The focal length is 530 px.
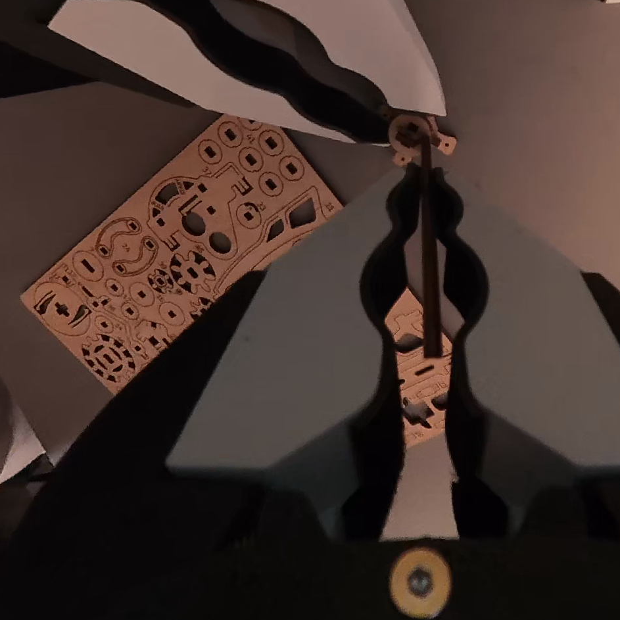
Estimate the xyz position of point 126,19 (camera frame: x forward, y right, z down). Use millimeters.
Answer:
(127, -42, -70)

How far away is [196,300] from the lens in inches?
10.33

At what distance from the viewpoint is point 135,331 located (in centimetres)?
29.0

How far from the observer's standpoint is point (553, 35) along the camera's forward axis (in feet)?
0.47

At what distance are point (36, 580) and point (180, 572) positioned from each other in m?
0.02

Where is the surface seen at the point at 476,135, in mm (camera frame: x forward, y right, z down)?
(170, 59, -61)

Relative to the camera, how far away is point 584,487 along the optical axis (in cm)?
6.2

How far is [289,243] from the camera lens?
0.734 feet

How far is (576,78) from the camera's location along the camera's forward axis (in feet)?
0.48

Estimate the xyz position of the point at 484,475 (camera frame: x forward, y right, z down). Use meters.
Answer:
(0.074, 0.025, 0.022)

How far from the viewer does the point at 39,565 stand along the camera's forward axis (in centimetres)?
6.9

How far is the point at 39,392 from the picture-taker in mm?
351

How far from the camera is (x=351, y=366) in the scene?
8.0 centimetres
